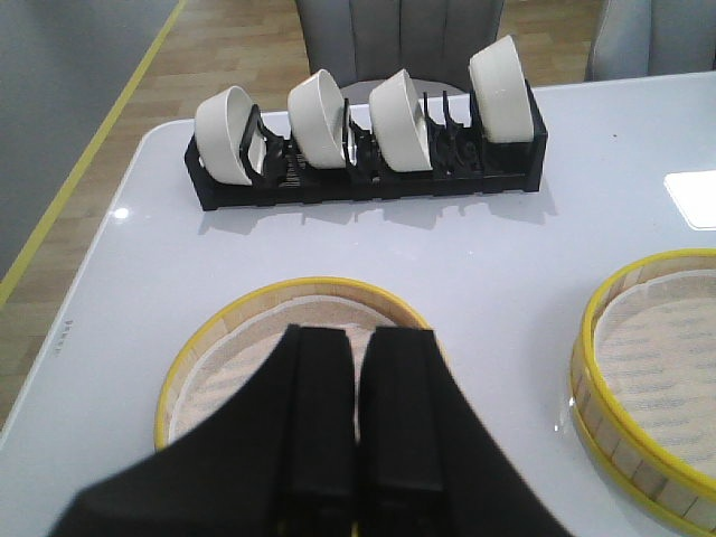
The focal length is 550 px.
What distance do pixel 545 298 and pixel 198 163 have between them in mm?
401

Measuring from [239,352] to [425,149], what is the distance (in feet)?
0.994

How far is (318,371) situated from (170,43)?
316.1 cm

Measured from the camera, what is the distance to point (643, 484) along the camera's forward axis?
37.1 cm

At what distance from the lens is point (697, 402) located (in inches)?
15.89

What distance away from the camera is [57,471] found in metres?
0.445

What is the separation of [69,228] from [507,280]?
176.8cm

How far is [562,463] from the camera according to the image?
0.411m

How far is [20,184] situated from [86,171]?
26.7cm

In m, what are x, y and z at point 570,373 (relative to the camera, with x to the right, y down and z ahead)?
(0.171, 0.105, 0.448)

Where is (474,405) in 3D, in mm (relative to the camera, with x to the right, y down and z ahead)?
(95, 133, 451)

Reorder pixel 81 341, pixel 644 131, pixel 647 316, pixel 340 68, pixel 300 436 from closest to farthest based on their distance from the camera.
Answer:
pixel 300 436 → pixel 647 316 → pixel 81 341 → pixel 644 131 → pixel 340 68

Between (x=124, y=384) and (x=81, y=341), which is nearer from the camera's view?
(x=124, y=384)

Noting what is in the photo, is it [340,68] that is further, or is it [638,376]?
[340,68]

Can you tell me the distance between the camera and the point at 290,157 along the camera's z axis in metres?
0.691

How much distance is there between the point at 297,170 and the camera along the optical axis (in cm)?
66.0

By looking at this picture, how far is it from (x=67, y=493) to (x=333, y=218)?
1.182ft

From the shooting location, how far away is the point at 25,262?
180.2 centimetres

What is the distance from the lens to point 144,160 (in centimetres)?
75.1

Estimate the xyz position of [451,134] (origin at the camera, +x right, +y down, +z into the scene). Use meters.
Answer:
(0.115, -0.135, 0.681)

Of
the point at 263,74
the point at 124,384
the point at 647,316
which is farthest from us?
the point at 263,74

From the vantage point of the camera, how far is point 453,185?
629 millimetres

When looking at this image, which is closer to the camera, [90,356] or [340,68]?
[90,356]
